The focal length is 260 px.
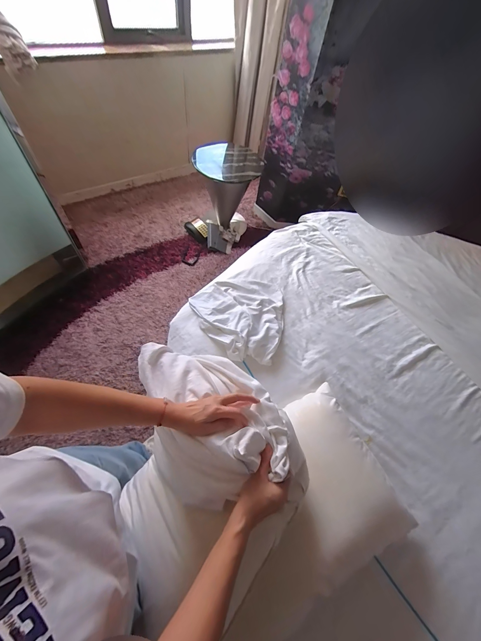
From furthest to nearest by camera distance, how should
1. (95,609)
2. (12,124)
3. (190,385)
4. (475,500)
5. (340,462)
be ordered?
(12,124)
(475,500)
(340,462)
(190,385)
(95,609)

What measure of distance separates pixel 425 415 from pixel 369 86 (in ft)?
5.25

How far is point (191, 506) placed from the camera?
0.51 metres

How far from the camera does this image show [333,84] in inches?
51.93

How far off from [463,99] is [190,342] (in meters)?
1.75

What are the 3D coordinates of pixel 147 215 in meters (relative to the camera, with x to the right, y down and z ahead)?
(-0.754, -0.858, 2.088)

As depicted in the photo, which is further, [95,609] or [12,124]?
[12,124]

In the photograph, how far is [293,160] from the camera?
5.517 feet

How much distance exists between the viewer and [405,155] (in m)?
1.50

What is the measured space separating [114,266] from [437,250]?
1991 mm

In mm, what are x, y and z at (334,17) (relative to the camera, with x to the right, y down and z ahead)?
(419, -1348, 1143)

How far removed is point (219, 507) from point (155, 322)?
125.5cm

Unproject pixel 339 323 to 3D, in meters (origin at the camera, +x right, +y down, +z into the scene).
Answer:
(0.423, 0.012, 1.098)

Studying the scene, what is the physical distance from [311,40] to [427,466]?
6.185 ft

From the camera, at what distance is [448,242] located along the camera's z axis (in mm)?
1478

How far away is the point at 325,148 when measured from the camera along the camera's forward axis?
5.274 feet

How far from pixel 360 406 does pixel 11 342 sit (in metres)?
1.71

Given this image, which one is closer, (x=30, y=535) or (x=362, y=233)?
(x=30, y=535)

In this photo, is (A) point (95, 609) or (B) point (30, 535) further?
(A) point (95, 609)

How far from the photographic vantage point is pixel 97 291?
165.9 centimetres

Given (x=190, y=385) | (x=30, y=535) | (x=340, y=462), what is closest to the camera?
(x=30, y=535)

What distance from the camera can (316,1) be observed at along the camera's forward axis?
3.706 feet

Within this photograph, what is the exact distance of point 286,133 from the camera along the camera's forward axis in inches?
63.04
